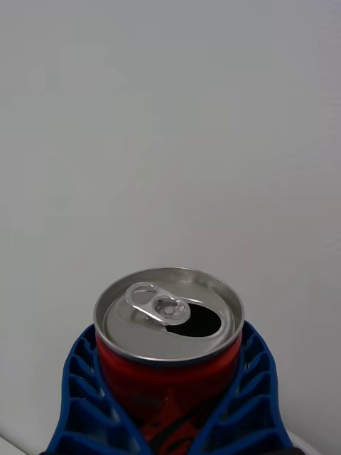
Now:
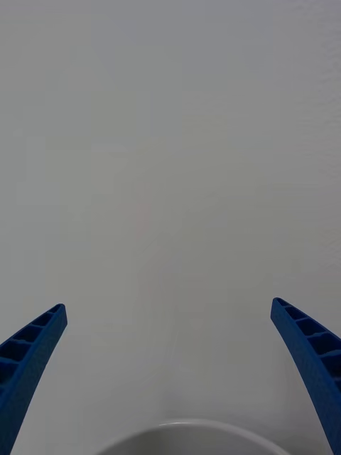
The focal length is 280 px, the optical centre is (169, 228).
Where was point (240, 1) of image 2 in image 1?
out of view
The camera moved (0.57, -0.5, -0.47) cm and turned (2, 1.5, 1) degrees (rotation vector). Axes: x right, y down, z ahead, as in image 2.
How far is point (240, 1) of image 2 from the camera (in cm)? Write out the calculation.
Same point in image 1: out of view, so can't triangulate
Estimated depth ≈ 21.9 cm
